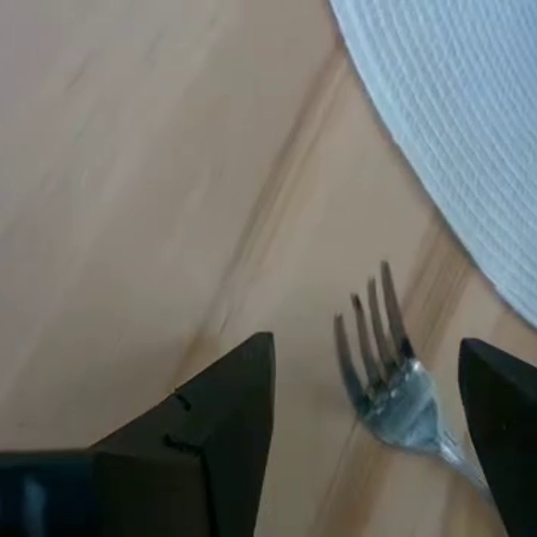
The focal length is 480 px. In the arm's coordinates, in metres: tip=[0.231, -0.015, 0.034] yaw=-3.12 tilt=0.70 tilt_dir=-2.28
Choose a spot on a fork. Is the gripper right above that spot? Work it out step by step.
Fork: at (381, 375)
Spot straight below the gripper: (304, 359)
Error right in the image ≈ 0.028 m
Error up in the image ≈ -0.006 m
Image right, in the arm's axes = (cos(yaw), sin(yaw)) = (cos(-3.12), sin(-3.12)) = (-1.000, -0.022)
Image up, in the arm's axes = (-sin(yaw), cos(yaw)) = (0.022, -1.000)
Move = error right × image right + error up × image up = 0.028 × (-1.000, -0.022) + (-0.006) × (0.022, -1.000) = (-0.028, 0.005) m
New position = tip + move = (0.231, -0.015) + (-0.028, 0.005) = (0.203, -0.010) m
Length of the move = √((-0.028)² + 0.005²) = 0.028 m
Lined up (within 0.02 m)? 0.028 ≥ 0.02, so no
